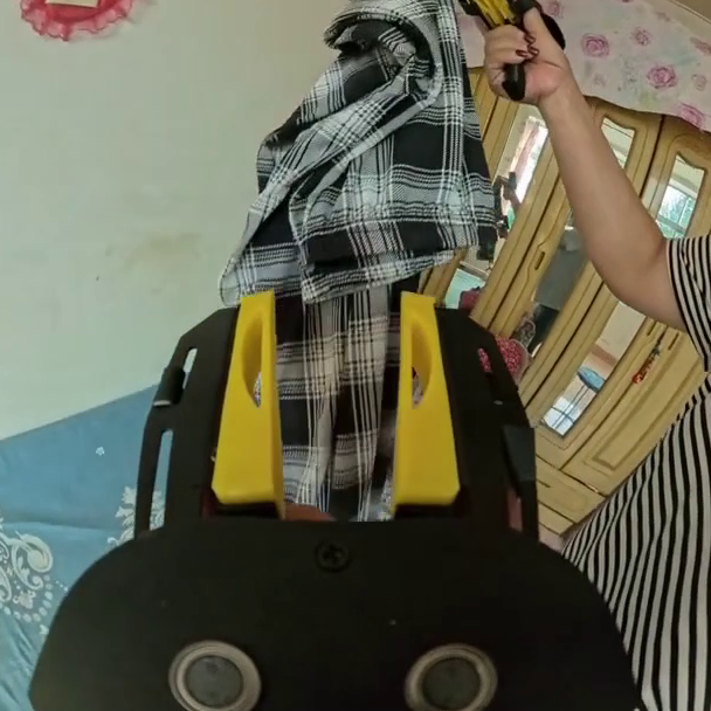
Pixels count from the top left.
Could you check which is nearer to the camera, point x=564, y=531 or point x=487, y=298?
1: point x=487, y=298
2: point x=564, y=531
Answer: 1: point x=487, y=298
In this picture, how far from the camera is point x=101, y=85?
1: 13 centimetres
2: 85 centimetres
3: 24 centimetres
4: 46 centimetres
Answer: 4: 46 centimetres
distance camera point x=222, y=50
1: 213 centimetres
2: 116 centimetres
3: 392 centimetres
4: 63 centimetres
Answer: 4: 63 centimetres
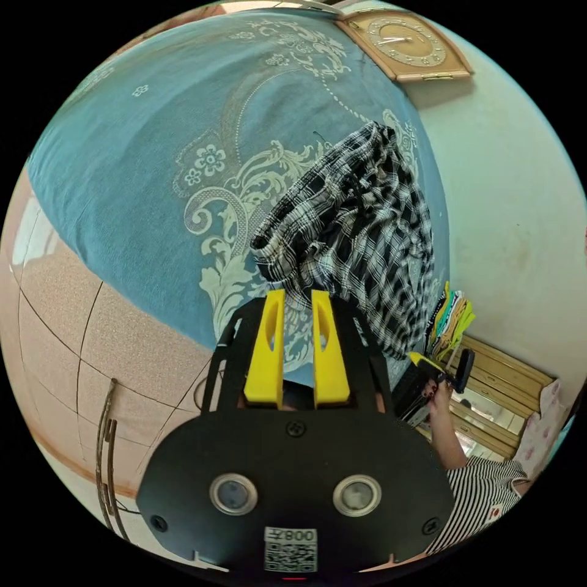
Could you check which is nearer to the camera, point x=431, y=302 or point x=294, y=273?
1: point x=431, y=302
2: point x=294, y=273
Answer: 2: point x=294, y=273
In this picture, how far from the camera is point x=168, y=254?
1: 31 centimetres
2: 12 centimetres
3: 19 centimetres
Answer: 3: 19 centimetres
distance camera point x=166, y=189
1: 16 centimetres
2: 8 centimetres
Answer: 1: 16 centimetres
